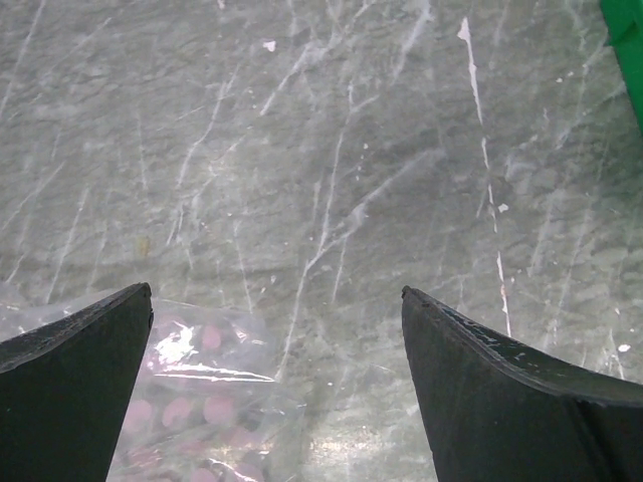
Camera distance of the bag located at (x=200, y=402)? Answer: 377 mm
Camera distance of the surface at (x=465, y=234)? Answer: 376 mm
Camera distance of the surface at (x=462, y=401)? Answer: 98 mm
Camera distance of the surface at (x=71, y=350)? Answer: 93 mm
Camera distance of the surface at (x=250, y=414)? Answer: 372 mm
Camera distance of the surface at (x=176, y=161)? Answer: 406 mm
